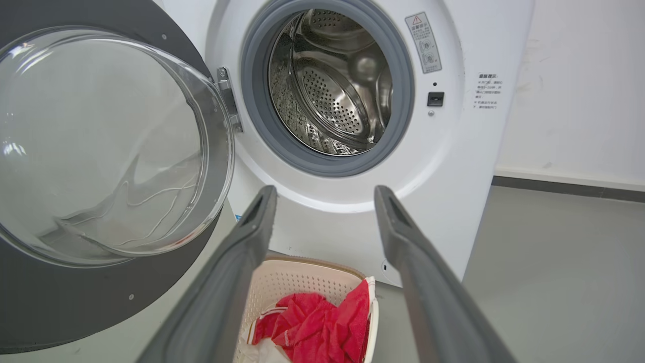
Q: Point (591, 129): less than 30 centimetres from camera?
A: no
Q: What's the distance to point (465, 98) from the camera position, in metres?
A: Looking through the camera, point (465, 98) is about 0.345 metres away.
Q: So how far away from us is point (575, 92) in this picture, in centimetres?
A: The camera is separated from point (575, 92) by 72.4 centimetres.
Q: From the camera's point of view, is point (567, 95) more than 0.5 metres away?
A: yes
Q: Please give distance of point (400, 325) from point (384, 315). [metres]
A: Going straight from point (400, 325) to point (384, 315) covers 0.041 metres.
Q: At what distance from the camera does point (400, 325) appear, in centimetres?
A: Point (400, 325) is at a depth of 56.4 centimetres.
